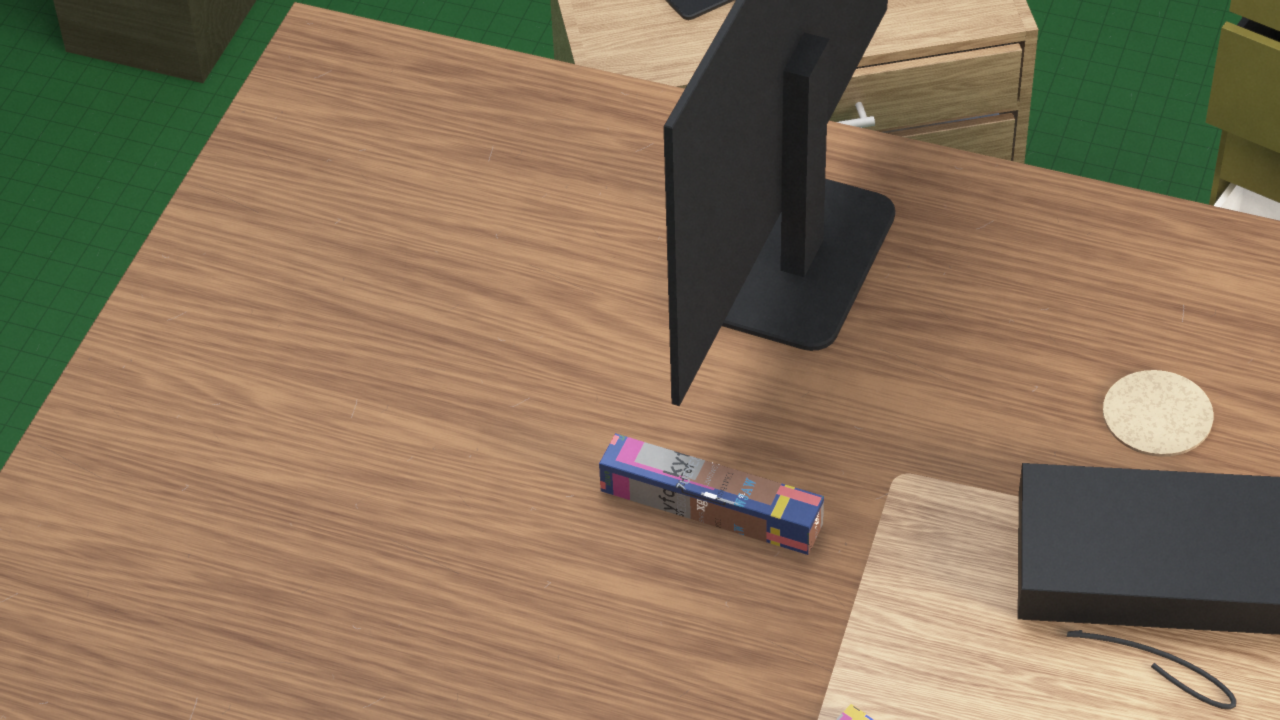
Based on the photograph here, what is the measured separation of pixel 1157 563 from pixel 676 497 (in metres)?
0.437

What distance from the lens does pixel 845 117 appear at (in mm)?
3322

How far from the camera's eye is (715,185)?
8.296 ft

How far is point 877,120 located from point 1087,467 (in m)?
0.821

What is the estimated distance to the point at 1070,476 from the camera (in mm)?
2611

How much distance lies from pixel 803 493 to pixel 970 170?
1.604 ft

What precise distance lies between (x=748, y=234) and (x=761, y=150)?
86 mm

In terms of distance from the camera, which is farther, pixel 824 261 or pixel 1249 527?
pixel 824 261

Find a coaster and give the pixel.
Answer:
(1158,413)

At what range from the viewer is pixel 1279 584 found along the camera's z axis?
2526 millimetres

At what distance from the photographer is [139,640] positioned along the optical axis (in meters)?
2.577

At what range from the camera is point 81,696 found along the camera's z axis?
8.329 ft

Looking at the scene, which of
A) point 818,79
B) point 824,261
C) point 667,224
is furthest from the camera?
point 824,261

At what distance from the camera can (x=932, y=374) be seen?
275.7cm

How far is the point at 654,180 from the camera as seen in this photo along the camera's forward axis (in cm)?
293.8

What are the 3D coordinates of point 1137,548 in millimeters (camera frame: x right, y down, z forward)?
(442, 168, 2556)

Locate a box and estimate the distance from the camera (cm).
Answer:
[711,493], 261.5 cm

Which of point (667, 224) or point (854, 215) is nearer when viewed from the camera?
point (667, 224)

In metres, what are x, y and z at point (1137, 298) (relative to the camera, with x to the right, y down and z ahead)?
(0.487, -0.060, 2.814)
